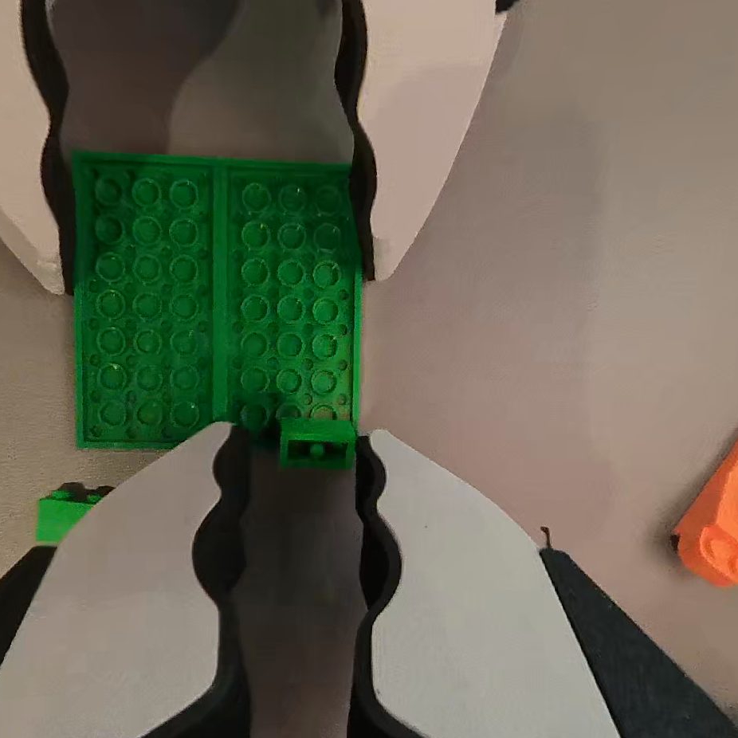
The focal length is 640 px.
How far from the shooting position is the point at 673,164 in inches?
6.97

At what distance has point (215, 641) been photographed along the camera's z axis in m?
0.07

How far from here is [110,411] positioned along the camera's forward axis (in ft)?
0.47

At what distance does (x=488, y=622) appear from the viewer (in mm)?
79

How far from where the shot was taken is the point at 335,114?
0.16m

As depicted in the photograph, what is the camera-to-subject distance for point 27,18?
10.4 cm

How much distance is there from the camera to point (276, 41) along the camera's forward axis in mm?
162

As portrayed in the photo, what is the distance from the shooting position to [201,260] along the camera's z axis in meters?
0.15
